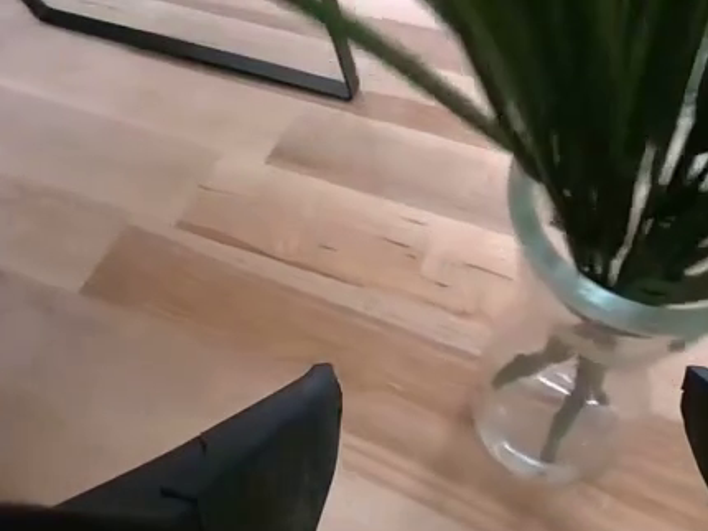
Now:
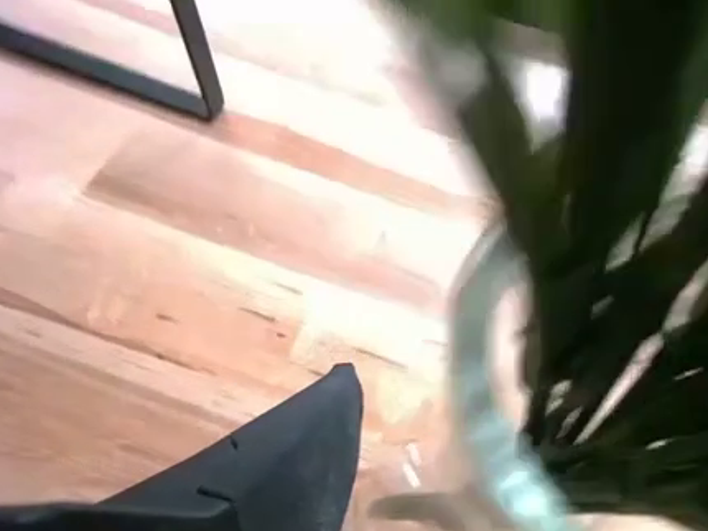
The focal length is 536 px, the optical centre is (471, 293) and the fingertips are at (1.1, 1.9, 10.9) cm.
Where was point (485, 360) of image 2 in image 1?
[542, 237]
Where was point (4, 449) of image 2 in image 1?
[229, 336]
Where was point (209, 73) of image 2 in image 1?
[350, 64]
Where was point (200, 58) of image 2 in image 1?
[343, 54]
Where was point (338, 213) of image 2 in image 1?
[449, 162]
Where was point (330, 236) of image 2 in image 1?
[444, 180]
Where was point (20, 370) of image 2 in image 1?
[234, 284]
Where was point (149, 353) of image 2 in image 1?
[316, 272]
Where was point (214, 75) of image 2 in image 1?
[353, 65]
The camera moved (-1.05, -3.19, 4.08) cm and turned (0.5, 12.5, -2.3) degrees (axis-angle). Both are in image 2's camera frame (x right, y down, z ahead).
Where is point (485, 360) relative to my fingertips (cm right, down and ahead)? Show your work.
Match in image 1: (542, 237)
Lens distortion: small
Without the rotation = (542, 237) rotated by (-0.5, -12.5, 2.3) degrees = (427, 243)
Parallax in y = 243 − 360 = -117 px
Pixels from centre = 243 − 293 = -50 px
Depth = (focal length × move down − pixels from centre × move ahead) ÷ parallax = (536 × (-3.19) − (-50) × 4.08) ÷ (-117) = (-1709.84 − (-204)) ÷ (-117) = -1505.84 ÷ (-117) = 12.9 cm
Right of the camera = (x − centre x) × depth ÷ focal length = (485 − 471) × 12.9 ÷ 536 = 0.3 cm
Down from the camera = (y − centre y) × depth ÷ focal length = (360 − 293) × 12.9 ÷ 536 = 1.6 cm
Offset = (right, down, depth) − fingertips = (0.3, 1.6, 12.9) − (1.1, 1.9, 10.9) = (-0.8, -0.3, 2.0) cm
Between the fingers? no
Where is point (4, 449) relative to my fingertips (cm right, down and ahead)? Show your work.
Match in image 1: (229, 336)
Lens distortion: small
Without the rotation = (229, 336) rotated by (-0.5, -12.5, 2.3) degrees = (68, 333)
Parallax in y = 333 − 449 = -116 px
Pixels from centre = 333 − 293 = 40 px
Depth = (focal length × move down − pixels from centre × move ahead) ÷ parallax = (536 × (-3.19) − 40 × 4.08) ÷ (-116) = (-1709.84 − 163.2) ÷ (-116) = -1873.04 ÷ (-116) = 16.1 cm
Right of the camera ≈ -14.3 cm
Down from the camera ≈ 4.7 cm
Offset = (right, down, depth) − fingertips = (-14.3, 4.7, 16.1) − (1.1, 1.9, 10.9) = (-15.4, 2.8, 5.2) cm
Between the fingers? no
